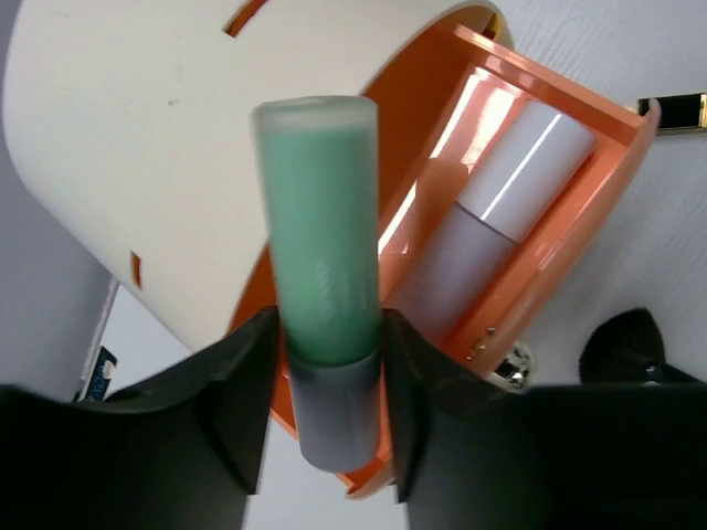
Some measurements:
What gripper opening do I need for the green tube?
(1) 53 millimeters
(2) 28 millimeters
2
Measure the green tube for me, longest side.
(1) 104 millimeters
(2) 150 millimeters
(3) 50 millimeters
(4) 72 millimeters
4
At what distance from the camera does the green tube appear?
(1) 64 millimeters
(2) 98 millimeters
2
